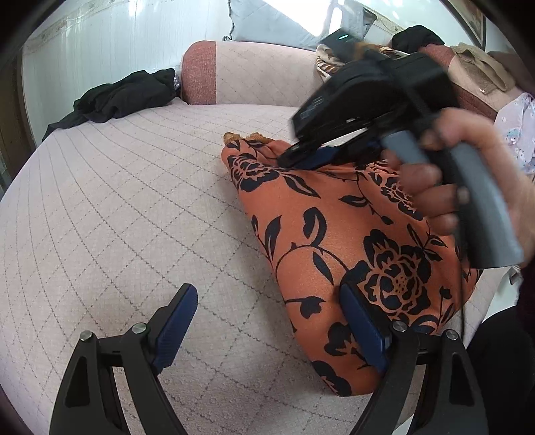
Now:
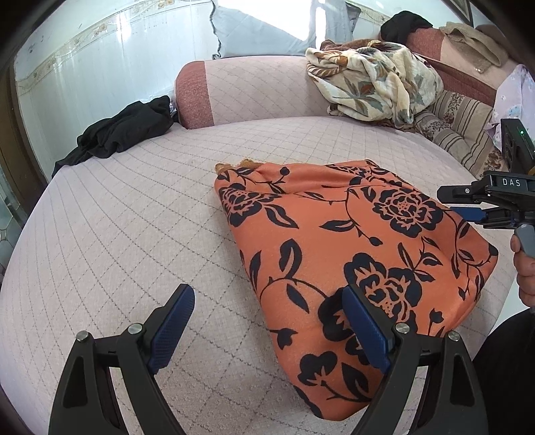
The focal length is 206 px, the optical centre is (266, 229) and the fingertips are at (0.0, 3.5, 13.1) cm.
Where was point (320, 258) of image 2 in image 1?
[342, 230]
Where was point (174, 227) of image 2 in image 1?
[173, 190]
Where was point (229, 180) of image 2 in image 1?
[239, 149]
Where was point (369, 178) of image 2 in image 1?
[373, 168]
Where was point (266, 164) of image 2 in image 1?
[276, 141]
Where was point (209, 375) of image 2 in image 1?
[212, 352]
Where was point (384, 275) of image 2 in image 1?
[397, 252]
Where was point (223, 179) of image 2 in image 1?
[233, 147]
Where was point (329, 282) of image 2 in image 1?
[350, 254]
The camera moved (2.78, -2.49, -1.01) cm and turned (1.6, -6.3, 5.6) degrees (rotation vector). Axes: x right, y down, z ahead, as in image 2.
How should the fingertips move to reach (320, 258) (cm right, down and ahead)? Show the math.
Same point in image 1: (342, 230)
Lens distortion: small
With the camera's turn undone = (342, 230) rotated by (-1.6, 6.3, -5.6) degrees = (369, 227)
Disparity in x = 369 - 320 = 49 px
Pixels from centre = 369 - 266 = 103 px
Depth = (focal length × move right - pixels from centre × move ahead) / disparity = (206 × 2.78 - 103 × (-1.01)) / 49 = (572.68 - (-104.03)) / 49 = 676.71 / 49 = 13.8 cm
Right of the camera ≈ 3.8 cm
Down from the camera ≈ 2.0 cm
Offset = (right, down, depth) - fingertips = (3.8, 2.0, 13.8) - (0.0, 3.5, 13.1) = (3.8, -1.5, 0.7) cm
Between the fingers? maybe
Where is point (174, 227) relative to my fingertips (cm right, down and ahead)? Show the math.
Same point in image 1: (173, 190)
Lens distortion: small
With the camera's turn undone = (173, 190) rotated by (-1.6, 6.3, -5.6) degrees = (196, 205)
Disparity in x = 196 - 174 = 22 px
Pixels from centre = 196 - 266 = -70 px
Depth = (focal length × move right - pixels from centre × move ahead) / disparity = (206 × 2.78 - (-70) × (-1.01)) / 22 = (572.68 - 70.7) / 22 = 501.98 / 22 = 22.8 cm
Right of the camera ≈ -11.0 cm
Down from the camera ≈ -0.3 cm
Offset = (right, down, depth) - fingertips = (-11.0, -0.3, 22.8) - (0.0, 3.5, 13.1) = (-11.0, -3.8, 9.7) cm
Between the fingers? no
